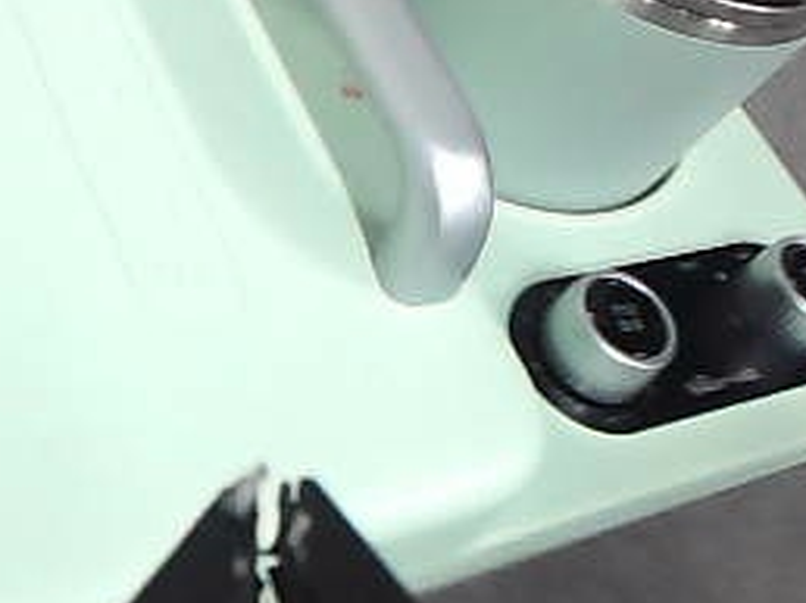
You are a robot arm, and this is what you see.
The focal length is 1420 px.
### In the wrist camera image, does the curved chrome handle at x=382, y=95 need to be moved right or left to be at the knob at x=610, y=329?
Right

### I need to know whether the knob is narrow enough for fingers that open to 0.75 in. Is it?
No

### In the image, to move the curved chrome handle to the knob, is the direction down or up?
Down

